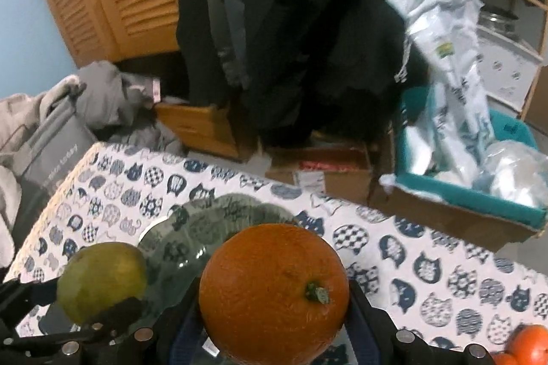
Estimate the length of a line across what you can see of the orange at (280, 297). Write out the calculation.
Real size: about 5.7 cm
Endpoints: (198, 297), (349, 297)
Size in pixels = 349 - 198 = 151 px
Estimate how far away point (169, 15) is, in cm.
47.4
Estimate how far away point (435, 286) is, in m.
0.25
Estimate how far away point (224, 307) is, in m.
0.09
